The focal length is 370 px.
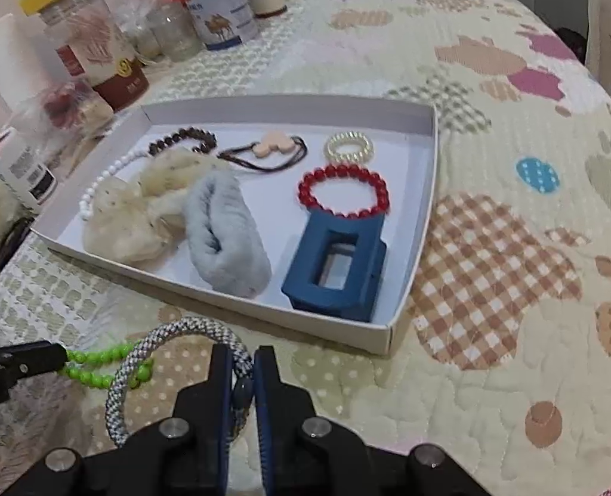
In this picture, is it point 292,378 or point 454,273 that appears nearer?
point 292,378

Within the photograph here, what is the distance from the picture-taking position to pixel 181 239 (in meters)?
0.27

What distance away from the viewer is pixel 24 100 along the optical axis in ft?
1.19

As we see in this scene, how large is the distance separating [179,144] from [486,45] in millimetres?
438

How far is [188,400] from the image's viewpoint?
0.09m

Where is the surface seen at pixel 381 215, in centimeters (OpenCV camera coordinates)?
(4.6, -1.9, 21.6)

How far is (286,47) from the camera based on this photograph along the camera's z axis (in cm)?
49.0

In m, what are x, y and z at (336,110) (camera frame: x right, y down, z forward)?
(0.032, -0.127, 0.323)

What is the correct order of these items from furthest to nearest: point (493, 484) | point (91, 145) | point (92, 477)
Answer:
point (91, 145), point (493, 484), point (92, 477)

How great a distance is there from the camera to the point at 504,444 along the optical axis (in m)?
0.15

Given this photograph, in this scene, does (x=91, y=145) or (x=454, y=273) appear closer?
(x=454, y=273)

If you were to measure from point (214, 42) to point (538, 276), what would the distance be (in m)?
0.58

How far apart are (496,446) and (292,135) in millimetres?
300

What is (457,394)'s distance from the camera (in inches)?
6.92

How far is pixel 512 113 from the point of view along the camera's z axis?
1.023 ft

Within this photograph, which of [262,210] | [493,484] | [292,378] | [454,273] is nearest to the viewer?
[493,484]

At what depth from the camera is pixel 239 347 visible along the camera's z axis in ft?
0.42

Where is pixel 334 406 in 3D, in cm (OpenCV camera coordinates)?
(1.8, 8.5, 18.4)

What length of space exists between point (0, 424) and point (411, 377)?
311mm

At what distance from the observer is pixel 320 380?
195mm

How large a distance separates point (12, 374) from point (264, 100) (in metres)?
0.32

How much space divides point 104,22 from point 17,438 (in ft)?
1.77

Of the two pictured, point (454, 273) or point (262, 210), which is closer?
point (454, 273)
